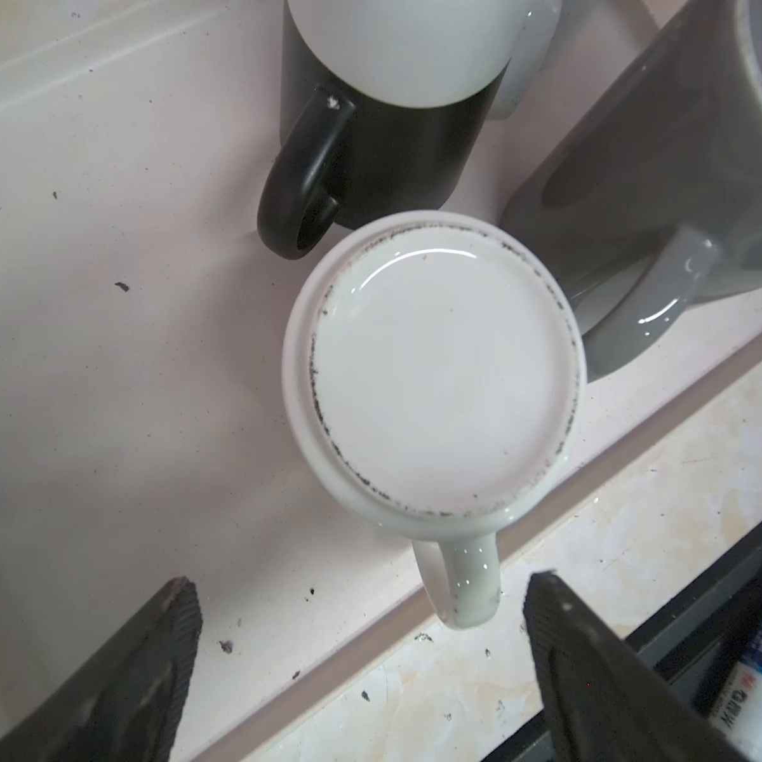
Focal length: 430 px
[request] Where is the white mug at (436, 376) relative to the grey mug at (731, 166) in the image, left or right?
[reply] left
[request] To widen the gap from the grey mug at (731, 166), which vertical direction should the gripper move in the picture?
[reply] down
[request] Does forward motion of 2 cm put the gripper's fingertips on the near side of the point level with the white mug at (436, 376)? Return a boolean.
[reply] True
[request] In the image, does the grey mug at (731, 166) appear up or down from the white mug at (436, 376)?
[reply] up
